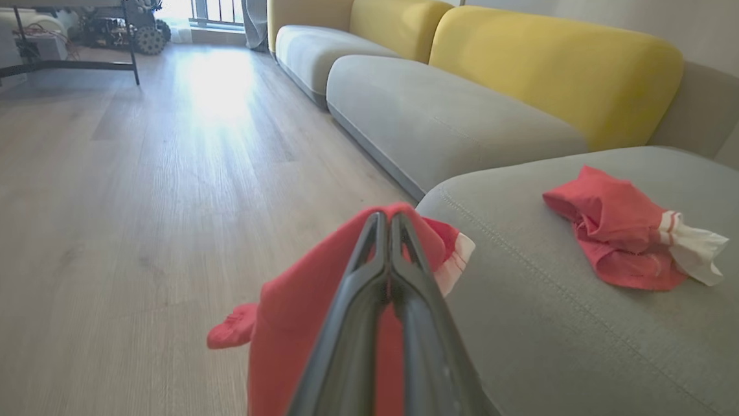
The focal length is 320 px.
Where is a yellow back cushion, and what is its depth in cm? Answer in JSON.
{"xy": [590, 72], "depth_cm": 105.8}
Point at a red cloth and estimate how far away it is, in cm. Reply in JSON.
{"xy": [616, 218], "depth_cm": 38.2}
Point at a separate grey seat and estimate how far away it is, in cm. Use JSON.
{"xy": [598, 355], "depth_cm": 34.6}
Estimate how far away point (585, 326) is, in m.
0.364
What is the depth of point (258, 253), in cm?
81.5
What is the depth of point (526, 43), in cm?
125.3
